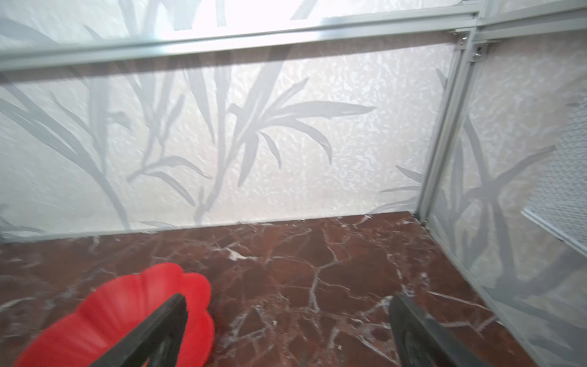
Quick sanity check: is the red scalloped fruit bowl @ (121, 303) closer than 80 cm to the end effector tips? Yep
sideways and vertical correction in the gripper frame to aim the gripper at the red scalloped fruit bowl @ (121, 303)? 28.1 cm to the left, then 24.4 cm down
